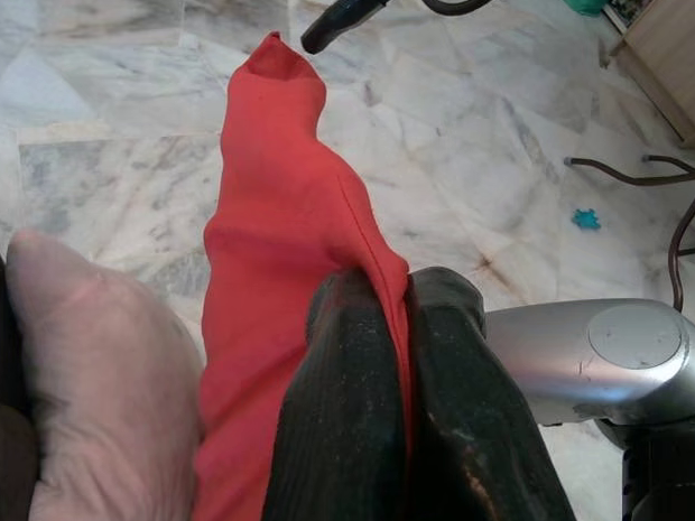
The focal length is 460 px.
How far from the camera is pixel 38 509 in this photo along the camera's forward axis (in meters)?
0.430

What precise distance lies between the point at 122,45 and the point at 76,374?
3.118 ft

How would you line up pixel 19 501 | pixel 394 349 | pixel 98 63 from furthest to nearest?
pixel 98 63 → pixel 19 501 → pixel 394 349

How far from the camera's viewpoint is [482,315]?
74mm

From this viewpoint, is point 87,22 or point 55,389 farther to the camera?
point 87,22

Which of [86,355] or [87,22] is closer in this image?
[86,355]

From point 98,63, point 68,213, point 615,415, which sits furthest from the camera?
point 98,63

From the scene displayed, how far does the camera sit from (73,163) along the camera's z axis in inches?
36.99

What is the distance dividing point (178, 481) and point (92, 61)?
39.83 inches

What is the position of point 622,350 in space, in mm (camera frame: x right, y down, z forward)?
(180, 59, 291)

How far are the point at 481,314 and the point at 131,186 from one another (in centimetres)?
101.9

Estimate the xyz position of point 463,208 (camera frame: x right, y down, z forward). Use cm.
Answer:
(32.3, -14.3, 125.9)

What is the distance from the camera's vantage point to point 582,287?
4.142ft

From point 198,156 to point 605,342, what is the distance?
96.1 centimetres

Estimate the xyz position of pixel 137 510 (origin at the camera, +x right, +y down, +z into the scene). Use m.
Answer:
(-0.222, 0.264, 0.473)

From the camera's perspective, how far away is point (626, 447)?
32.3 centimetres

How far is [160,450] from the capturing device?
52.4 cm

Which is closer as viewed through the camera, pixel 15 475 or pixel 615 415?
pixel 615 415

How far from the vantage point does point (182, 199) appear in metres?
0.980

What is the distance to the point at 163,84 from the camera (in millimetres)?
1119

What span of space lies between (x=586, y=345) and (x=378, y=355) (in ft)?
0.959

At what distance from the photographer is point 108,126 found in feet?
3.309

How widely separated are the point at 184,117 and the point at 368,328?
116.0cm
